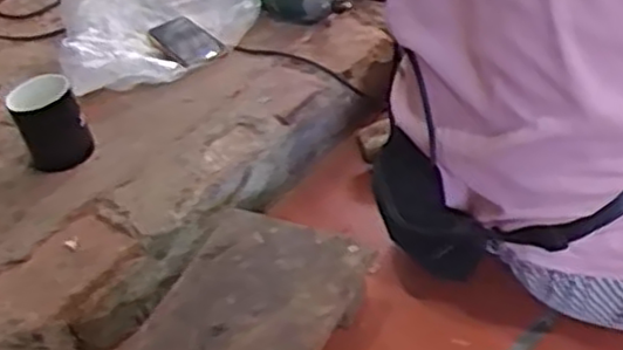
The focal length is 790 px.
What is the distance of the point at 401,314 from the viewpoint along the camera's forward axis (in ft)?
2.846

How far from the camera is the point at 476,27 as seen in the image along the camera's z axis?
628 mm

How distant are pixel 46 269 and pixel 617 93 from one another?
0.603 m

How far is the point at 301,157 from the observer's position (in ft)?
3.348

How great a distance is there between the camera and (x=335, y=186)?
102.5 cm

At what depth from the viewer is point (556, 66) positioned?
23.19 inches

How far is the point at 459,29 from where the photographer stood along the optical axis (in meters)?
0.653

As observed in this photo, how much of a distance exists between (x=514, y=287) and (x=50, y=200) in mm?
548

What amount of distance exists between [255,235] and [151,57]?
0.403m

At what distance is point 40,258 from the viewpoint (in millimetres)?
870

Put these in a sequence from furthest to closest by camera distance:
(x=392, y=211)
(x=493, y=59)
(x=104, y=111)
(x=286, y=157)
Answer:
(x=104, y=111) > (x=286, y=157) > (x=392, y=211) > (x=493, y=59)

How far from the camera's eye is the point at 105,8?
4.020ft

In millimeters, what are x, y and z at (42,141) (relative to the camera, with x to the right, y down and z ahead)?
(-343, -43, 998)

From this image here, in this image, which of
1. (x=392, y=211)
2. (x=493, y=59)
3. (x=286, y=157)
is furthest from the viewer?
(x=286, y=157)

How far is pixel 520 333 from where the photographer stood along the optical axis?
2.684 ft

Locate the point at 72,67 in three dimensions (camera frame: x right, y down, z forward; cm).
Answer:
(-34.3, -15.4, 111.7)

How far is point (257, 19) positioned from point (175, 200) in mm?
406

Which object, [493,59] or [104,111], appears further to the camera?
[104,111]

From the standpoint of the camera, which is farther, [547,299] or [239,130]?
[239,130]

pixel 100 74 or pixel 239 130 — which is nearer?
pixel 239 130

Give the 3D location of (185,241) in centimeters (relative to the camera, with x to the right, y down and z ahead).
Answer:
(-14.3, 7.6, 89.6)

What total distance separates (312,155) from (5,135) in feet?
1.460

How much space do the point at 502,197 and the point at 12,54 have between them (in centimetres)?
91.8
